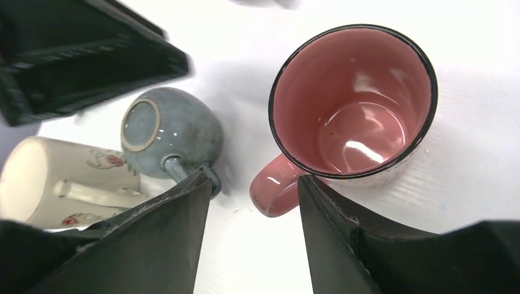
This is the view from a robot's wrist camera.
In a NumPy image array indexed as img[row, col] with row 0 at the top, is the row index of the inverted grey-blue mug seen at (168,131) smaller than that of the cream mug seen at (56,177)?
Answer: Yes.
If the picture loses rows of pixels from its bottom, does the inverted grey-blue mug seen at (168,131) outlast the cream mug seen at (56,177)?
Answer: Yes.
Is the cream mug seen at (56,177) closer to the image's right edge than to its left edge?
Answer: No.
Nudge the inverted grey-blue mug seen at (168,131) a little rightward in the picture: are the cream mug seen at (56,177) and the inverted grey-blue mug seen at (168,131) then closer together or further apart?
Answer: Further apart.
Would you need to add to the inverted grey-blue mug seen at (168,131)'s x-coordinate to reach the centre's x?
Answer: Yes.
